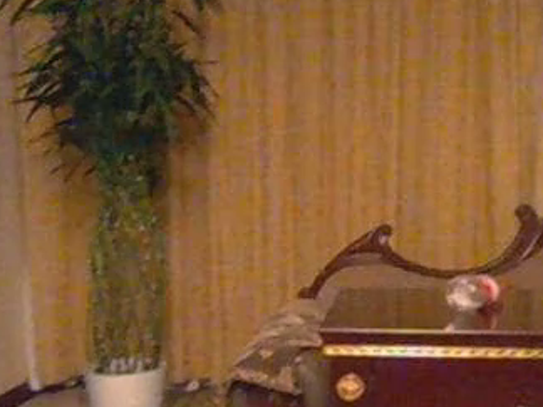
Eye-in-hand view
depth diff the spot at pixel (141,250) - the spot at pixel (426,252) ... -41 centimetres.
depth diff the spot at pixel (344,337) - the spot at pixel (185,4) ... -222 centimetres.
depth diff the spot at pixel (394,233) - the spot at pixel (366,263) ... 53 centimetres.
